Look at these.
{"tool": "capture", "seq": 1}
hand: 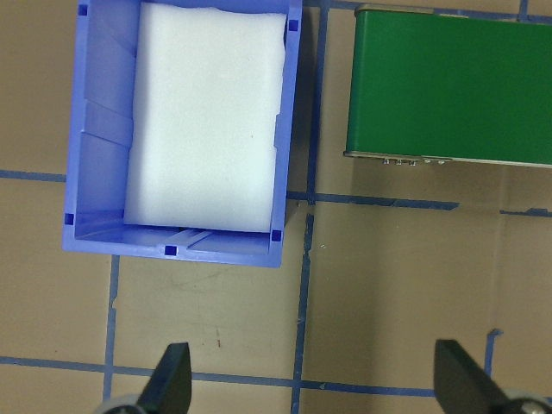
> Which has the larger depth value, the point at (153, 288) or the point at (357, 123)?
point at (153, 288)
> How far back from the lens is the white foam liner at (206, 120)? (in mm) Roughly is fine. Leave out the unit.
468
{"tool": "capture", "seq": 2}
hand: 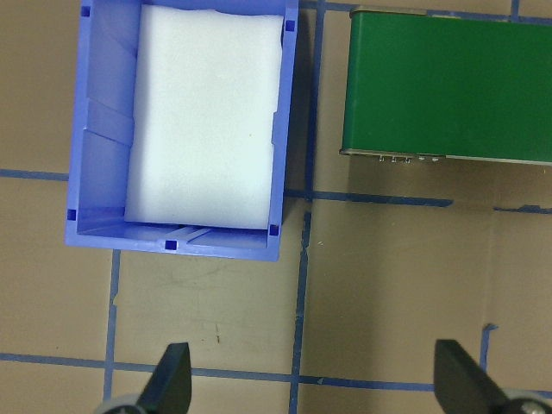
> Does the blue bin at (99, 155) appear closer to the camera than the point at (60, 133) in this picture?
yes
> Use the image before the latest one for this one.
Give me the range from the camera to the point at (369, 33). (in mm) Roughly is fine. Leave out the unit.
424
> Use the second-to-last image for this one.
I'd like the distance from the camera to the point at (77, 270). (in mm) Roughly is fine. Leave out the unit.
508
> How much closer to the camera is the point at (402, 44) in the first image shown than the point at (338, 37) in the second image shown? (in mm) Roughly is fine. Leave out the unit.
81
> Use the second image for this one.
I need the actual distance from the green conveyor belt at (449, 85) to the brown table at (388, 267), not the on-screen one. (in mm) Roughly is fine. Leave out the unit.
227
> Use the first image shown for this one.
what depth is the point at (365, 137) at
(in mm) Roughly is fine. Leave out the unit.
426
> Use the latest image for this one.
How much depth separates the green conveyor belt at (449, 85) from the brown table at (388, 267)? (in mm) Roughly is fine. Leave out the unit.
75
